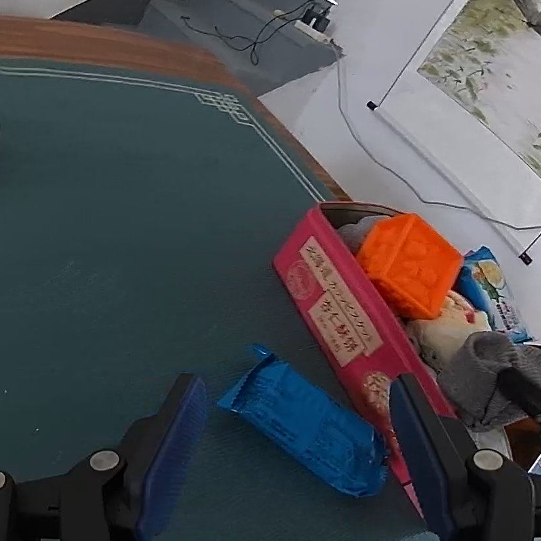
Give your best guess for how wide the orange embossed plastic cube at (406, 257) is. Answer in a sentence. The orange embossed plastic cube at (406, 257) is roughly 2.8 in across.
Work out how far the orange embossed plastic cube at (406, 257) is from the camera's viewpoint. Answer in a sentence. From the lens, the orange embossed plastic cube at (406, 257) is about 10.0 in away.
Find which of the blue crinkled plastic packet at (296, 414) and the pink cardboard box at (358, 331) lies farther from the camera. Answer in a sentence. Of the two, the blue crinkled plastic packet at (296, 414) and the pink cardboard box at (358, 331), the farther is the pink cardboard box.
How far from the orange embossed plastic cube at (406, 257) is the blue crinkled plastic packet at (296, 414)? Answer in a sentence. Between the blue crinkled plastic packet at (296, 414) and the orange embossed plastic cube at (406, 257), the distance is 4.8 in.
